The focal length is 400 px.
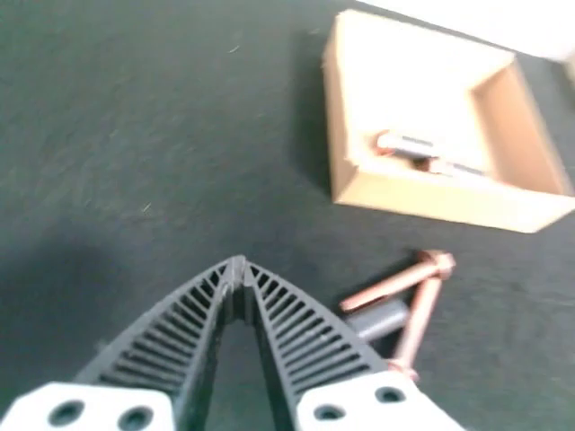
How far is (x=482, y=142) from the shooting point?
1.058 ft

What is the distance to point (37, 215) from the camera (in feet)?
0.710

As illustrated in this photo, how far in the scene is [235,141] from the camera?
0.893 feet

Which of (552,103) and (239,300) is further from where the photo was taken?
(552,103)

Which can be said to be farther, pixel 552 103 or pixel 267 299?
pixel 552 103

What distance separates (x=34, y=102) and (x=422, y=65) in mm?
292

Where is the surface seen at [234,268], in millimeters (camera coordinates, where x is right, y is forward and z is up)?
(-17, 124, -16)

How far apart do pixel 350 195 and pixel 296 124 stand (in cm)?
7.6

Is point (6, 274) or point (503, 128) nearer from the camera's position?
point (6, 274)

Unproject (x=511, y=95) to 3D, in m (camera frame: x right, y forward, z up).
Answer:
(0.183, 0.334, 0.099)

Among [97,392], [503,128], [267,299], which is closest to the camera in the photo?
[97,392]

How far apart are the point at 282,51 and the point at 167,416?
0.312 meters

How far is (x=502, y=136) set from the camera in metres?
0.328

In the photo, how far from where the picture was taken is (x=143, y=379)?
8.2cm

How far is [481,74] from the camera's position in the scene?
1.148 ft

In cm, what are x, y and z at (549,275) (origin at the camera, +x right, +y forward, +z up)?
(17.3, 27.0, -3.9)

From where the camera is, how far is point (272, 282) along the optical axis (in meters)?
0.117

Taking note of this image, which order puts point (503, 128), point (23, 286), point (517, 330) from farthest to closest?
1. point (503, 128)
2. point (517, 330)
3. point (23, 286)

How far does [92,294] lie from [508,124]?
0.325 metres

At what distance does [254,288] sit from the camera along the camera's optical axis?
0.113 m

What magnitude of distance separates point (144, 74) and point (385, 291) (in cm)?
21.9

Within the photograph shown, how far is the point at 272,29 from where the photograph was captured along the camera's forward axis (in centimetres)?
34.4

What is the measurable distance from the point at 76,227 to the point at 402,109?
248 millimetres
